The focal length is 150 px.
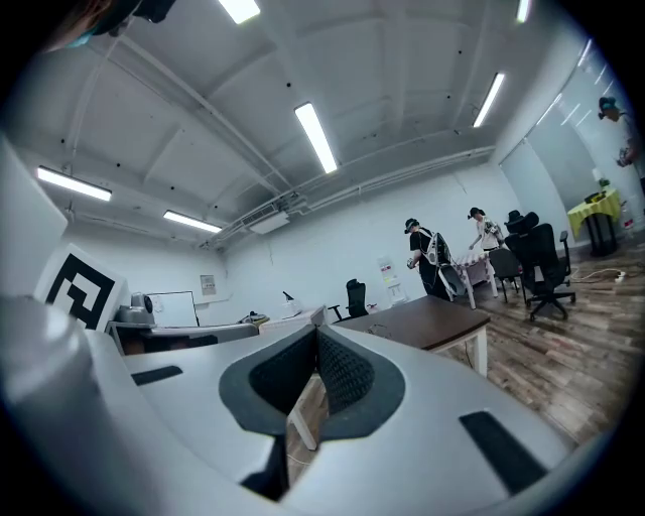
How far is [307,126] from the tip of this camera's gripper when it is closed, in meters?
1.996

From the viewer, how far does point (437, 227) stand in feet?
8.792

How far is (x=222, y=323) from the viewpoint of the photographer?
3.532m

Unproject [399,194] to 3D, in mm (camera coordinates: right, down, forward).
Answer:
(1800, -1306, 3048)

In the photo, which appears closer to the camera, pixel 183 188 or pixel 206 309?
pixel 183 188

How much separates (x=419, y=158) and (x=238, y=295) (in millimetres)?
5766

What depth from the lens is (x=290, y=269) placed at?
11.693ft

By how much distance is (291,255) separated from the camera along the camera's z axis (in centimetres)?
362.1

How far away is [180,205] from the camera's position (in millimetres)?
2435

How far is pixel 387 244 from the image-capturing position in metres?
2.973

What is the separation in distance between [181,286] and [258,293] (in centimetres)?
190.4

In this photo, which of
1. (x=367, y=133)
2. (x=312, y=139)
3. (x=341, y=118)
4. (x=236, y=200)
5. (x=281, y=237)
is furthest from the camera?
(x=281, y=237)

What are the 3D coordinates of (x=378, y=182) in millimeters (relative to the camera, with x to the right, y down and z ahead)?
(1203, -1406, 2807)

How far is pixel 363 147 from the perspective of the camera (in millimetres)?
2932

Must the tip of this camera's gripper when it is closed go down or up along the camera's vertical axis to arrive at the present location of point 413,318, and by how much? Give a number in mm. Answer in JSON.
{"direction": "down", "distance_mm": 383}

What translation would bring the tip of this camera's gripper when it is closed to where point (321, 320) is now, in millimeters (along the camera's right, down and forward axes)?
(76, 1403, 2973)

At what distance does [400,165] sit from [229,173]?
351.1 cm

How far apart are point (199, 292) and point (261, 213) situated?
2.609 metres

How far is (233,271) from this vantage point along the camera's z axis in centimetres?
413.2

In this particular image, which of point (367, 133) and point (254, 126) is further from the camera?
point (367, 133)

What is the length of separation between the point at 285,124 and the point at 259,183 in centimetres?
129.3

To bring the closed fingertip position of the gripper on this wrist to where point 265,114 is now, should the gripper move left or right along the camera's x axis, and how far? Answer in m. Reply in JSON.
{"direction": "left", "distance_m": 0.770}

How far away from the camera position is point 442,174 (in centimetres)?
276.8

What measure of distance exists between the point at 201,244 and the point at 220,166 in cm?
228.7

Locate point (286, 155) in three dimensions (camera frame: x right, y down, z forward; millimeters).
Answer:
(-596, -1806, 2538)

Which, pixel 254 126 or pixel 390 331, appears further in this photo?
pixel 254 126

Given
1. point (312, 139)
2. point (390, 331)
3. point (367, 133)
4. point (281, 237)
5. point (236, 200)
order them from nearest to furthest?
point (390, 331), point (312, 139), point (367, 133), point (236, 200), point (281, 237)
